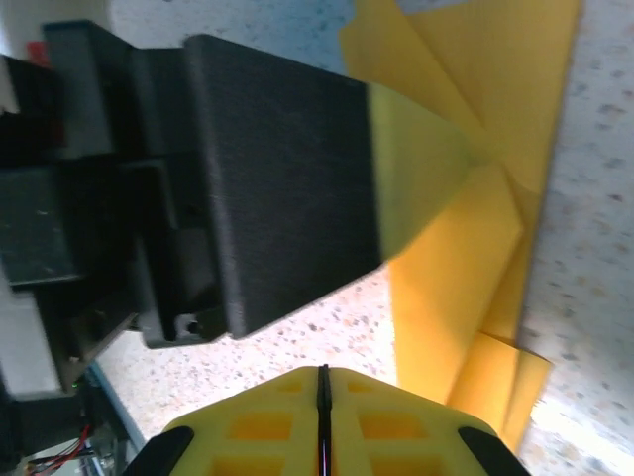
What depth does the camera see point (605, 212) at? Answer in centimeters. Digits only.
=> 9.5
Can you estimate how far point (605, 212) is from point (371, 425)? Answer in centimeters. Digits only.
=> 7.8
Report the depth value at point (146, 33). Answer in centimeters. Digits only.
=> 27.4
Need depth of point (371, 425) from the camera. Answer in centimeters. Digits only.
=> 7.0
Find the distance between point (272, 341) and point (146, 33). Answer in centimeters. Digits only.
=> 23.7
between point (247, 280) and point (574, 146) which is further from camera
=> point (574, 146)
How far from the camera would you say point (102, 299) is? Answer in centimeters. Digits only.
=> 8.0
